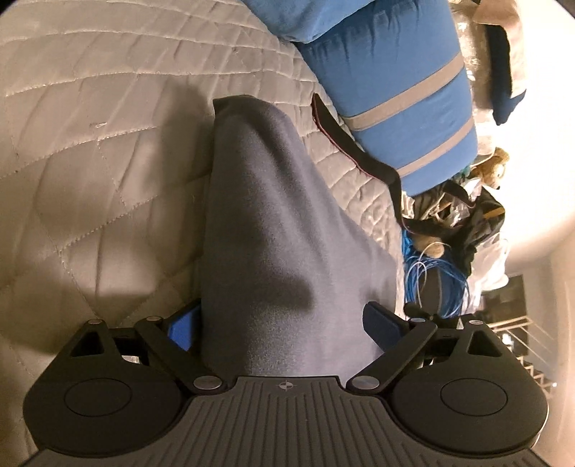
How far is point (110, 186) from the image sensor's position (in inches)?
4.40

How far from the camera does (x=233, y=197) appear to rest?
0.451ft

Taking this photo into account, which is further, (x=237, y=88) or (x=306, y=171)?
(x=237, y=88)

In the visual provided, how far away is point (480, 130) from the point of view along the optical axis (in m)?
0.655

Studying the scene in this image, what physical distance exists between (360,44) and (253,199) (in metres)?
0.385

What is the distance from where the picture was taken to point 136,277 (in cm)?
11.7

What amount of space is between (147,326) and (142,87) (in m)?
0.145

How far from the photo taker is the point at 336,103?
0.443 meters

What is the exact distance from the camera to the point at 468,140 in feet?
1.878

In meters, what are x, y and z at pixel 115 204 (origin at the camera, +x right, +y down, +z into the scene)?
(-0.085, -0.019, 0.113)

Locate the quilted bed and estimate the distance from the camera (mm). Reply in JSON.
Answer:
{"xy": [90, 151], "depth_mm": 102}

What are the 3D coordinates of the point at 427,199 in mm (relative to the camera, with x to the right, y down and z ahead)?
(450, -138, 749)

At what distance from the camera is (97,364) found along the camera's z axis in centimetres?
5.7

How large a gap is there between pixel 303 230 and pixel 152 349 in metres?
0.106

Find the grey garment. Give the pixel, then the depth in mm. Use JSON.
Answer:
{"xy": [270, 234], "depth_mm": 133}

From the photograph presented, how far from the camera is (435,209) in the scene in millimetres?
737

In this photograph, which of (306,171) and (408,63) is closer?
(306,171)

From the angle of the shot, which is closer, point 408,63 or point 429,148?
point 408,63

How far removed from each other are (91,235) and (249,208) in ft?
0.266
